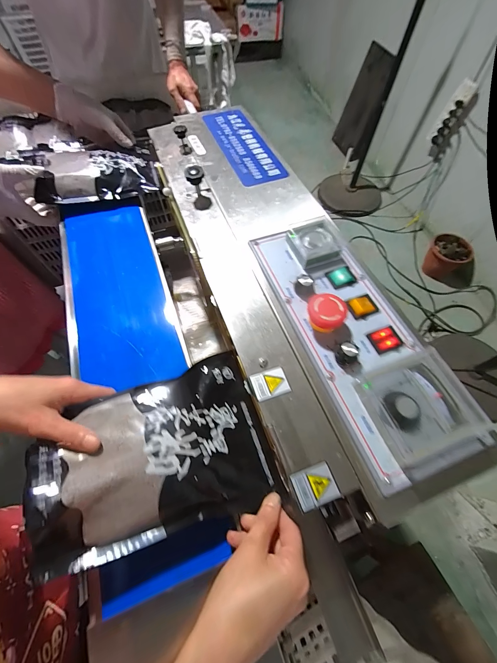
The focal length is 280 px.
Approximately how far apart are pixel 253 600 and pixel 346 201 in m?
1.858

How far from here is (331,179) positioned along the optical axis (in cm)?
171.5

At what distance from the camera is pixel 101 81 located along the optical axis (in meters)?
0.832

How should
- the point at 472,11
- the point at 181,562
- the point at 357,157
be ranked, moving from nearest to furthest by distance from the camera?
the point at 181,562
the point at 472,11
the point at 357,157

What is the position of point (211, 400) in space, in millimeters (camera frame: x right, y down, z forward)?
(-43, 81, 323)

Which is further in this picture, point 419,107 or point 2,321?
point 419,107

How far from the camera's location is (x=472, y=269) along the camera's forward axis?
4.446 ft

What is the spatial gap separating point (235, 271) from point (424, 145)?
65.53 inches

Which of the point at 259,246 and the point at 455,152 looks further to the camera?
the point at 455,152

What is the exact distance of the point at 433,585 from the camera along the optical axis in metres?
0.555

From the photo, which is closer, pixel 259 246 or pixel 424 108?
pixel 259 246

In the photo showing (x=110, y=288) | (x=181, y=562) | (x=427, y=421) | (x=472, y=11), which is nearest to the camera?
(x=427, y=421)

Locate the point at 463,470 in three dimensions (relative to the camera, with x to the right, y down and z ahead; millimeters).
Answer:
(172, 112, 221)

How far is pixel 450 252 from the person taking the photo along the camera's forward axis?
1.328 m

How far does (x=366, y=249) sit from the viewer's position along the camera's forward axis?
1.553m

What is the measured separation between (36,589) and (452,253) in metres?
1.764

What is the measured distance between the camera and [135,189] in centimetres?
53.3

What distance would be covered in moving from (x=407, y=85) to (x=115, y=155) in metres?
1.666

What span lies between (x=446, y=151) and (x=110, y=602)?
1.880 m

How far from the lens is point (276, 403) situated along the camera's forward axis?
0.256 meters

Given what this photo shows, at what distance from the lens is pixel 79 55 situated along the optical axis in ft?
2.774

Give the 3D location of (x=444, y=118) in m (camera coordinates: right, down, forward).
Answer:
(0.879, -0.955, 1.240)

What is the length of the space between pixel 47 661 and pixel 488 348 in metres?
1.577
